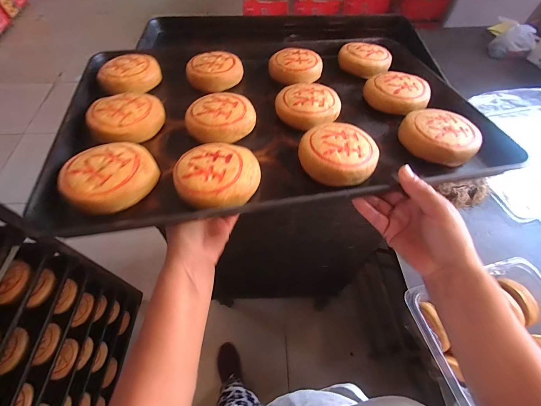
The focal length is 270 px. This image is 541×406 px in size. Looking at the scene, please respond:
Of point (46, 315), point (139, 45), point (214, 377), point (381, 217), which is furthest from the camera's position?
point (214, 377)

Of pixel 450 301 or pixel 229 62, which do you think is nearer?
pixel 450 301

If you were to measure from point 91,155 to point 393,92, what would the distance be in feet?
1.448

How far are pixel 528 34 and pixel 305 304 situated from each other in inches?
61.17

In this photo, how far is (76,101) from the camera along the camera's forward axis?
1.259 ft

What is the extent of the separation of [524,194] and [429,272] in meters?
1.372

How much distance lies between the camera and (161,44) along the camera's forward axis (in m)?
0.634

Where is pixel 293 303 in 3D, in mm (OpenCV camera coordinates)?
(111, 485, 1335)

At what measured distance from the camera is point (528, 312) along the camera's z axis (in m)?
0.593

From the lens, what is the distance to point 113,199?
29.1 centimetres

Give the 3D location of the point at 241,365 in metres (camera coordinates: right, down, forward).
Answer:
(-0.135, 0.728, 1.237)

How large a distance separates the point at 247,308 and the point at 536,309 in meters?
1.018

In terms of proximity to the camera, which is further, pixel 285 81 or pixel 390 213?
pixel 285 81

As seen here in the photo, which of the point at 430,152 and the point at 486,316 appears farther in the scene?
the point at 430,152

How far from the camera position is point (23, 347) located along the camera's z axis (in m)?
0.659

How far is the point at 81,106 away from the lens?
0.390 meters

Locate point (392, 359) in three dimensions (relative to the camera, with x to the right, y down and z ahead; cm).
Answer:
(45.4, 58.4, 104.7)

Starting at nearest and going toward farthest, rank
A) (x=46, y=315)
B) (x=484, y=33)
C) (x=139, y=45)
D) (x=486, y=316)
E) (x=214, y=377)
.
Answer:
(x=486, y=316), (x=139, y=45), (x=46, y=315), (x=214, y=377), (x=484, y=33)

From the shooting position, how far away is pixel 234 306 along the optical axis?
4.256 feet

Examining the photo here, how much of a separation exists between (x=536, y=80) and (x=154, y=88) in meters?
1.552

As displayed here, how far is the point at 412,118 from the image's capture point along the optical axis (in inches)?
15.35

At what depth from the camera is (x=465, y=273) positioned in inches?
10.86

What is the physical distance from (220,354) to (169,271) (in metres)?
1.101
